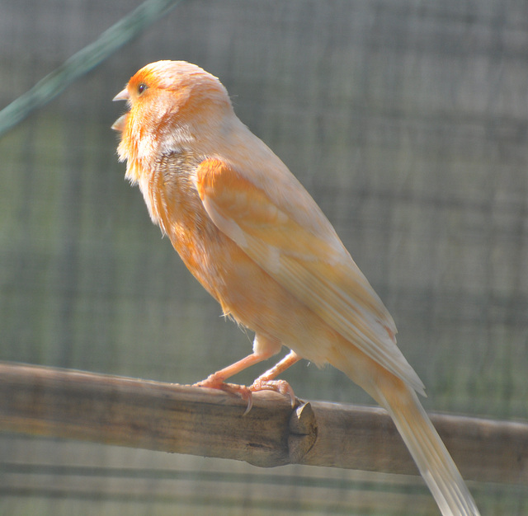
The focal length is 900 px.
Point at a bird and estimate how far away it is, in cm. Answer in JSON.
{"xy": [267, 255], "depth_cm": 20.8}
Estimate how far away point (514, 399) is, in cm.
21.0
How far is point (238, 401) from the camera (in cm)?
20.0
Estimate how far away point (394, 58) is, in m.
0.189
